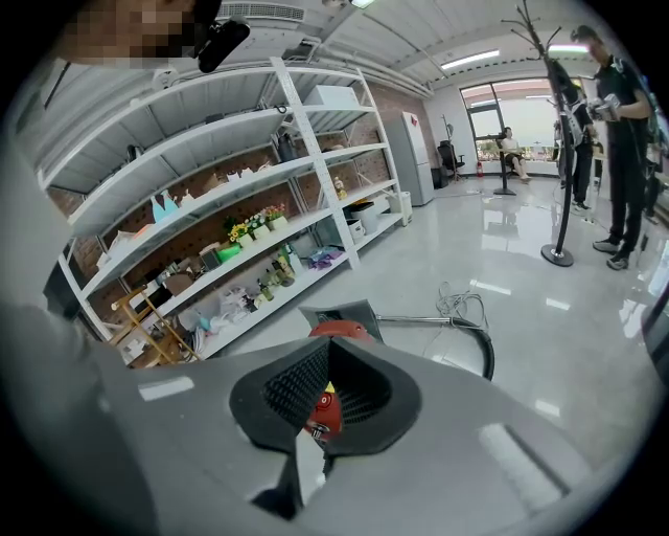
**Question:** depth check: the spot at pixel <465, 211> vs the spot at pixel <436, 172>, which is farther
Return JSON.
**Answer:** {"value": "spot at pixel <436, 172>"}

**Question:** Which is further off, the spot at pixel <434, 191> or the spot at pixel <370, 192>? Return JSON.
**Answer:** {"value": "spot at pixel <434, 191>"}

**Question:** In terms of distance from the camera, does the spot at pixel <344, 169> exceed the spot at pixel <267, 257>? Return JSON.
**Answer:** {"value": true}

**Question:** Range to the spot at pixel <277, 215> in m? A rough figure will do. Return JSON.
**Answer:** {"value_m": 1.1}

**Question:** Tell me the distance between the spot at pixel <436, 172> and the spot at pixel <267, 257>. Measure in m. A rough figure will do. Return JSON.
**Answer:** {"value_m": 3.7}

